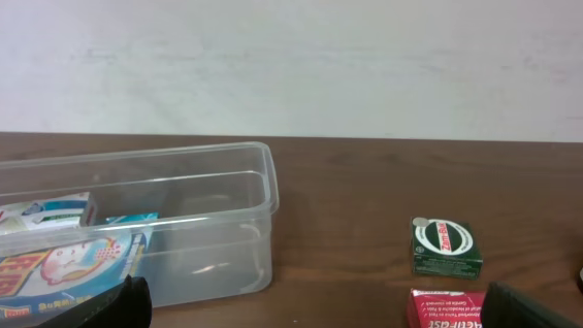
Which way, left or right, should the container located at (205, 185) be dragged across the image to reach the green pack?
Right
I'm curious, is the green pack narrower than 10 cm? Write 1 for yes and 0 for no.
1
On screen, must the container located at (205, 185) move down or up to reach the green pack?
Down
